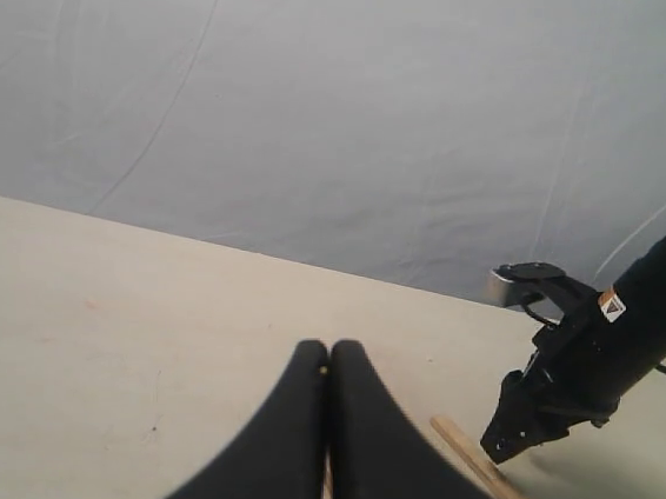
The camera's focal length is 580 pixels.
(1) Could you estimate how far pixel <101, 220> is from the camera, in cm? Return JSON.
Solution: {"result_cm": 66.6}
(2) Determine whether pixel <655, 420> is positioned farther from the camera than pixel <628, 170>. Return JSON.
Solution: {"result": false}
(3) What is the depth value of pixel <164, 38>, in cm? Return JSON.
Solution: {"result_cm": 73.9}
